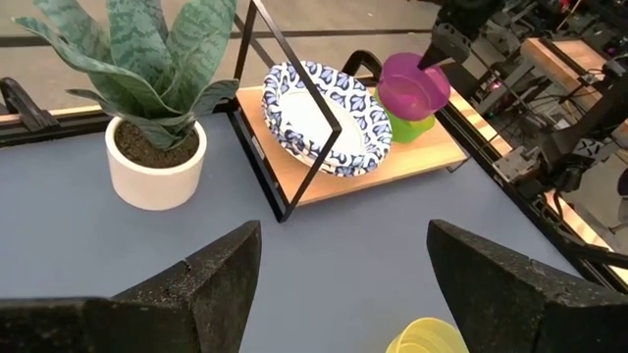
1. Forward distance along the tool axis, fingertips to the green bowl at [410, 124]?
42.4 cm
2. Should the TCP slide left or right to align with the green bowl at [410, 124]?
Right
